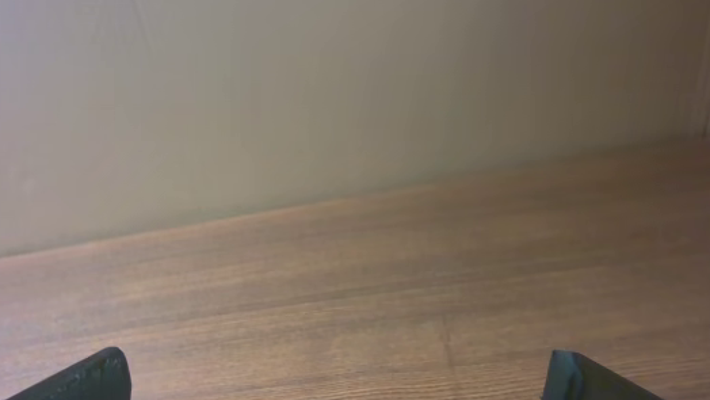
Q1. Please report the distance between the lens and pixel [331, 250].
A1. 511 mm

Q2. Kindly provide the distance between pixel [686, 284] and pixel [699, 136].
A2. 372 mm

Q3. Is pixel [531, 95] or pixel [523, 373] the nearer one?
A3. pixel [523, 373]

